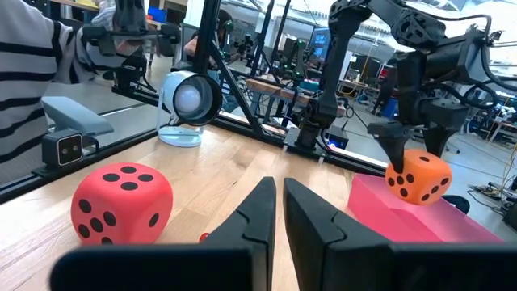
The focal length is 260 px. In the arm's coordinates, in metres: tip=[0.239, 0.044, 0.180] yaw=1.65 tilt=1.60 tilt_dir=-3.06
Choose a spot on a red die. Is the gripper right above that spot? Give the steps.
Red die: at (121, 204)
Going straight down, the gripper lands: below the picture
Offset right in the picture ≈ -0.120 m
Offset up in the picture ≈ 0.135 m
Picture right, in the arm's axes = (cos(yaw), sin(yaw)) = (cos(1.65), sin(1.65)) = (-0.079, 0.997)
Picture up, in the arm's axes = (-sin(yaw), cos(yaw)) = (-0.997, -0.079)
Move = offset right * picture right + offset up * picture up = -0.120 * (-0.079, 0.997) + 0.135 * (-0.997, -0.079) = (-0.125, -0.130) m
New position = tip + move = (0.239, 0.044) + (-0.125, -0.130) = (0.114, -0.086) m
Distance to move = sqrt((-0.125)^2 + (-0.130)^2) = 0.180 m
Lined up (within 0.02 m)? 0.180 >= 0.02, so no
